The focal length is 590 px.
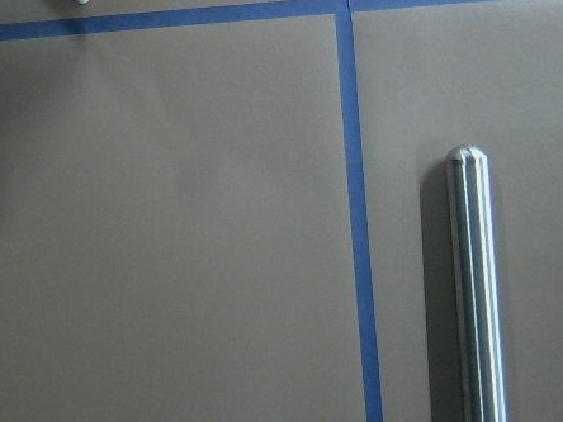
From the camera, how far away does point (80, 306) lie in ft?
1.123

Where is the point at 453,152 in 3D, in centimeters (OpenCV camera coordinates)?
(9.8, -3.3, 34.4)

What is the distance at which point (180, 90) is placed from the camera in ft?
1.128

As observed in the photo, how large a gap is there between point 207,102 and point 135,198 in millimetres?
71

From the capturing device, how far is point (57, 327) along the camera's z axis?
0.342 metres

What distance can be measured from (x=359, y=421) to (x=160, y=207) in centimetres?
17.2

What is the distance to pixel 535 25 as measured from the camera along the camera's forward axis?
356mm

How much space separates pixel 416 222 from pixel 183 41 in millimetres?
174

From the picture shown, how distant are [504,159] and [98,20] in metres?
0.253

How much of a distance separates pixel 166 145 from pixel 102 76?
2.20 inches

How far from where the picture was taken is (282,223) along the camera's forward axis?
1.145 ft

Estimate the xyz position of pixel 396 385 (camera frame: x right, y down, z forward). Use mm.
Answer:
(67, 103, 355)

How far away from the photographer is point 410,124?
1.156 ft

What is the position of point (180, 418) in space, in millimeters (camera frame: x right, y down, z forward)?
(-60, 123, 347)

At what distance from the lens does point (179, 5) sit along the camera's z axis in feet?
1.124

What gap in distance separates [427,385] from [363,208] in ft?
0.364

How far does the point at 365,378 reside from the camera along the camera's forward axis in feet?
1.160

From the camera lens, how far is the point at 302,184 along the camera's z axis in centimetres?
34.9
